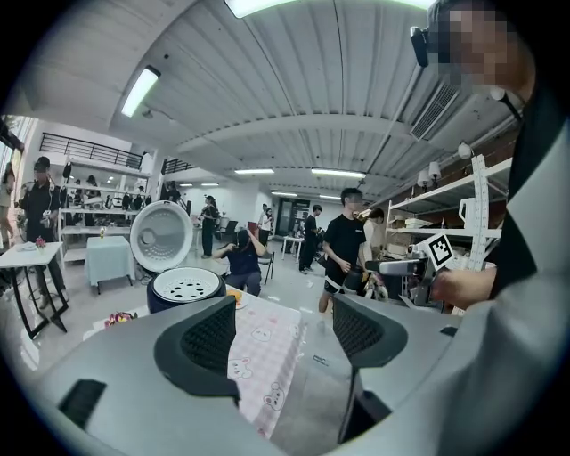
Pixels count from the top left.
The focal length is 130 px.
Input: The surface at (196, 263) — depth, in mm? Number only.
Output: 2762
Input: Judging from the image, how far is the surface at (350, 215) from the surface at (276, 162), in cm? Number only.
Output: 309.3
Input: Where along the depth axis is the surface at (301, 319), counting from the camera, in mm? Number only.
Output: 634
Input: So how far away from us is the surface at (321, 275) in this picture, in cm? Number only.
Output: 336.3
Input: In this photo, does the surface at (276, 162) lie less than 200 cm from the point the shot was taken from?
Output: No.
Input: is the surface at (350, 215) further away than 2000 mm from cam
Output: No.
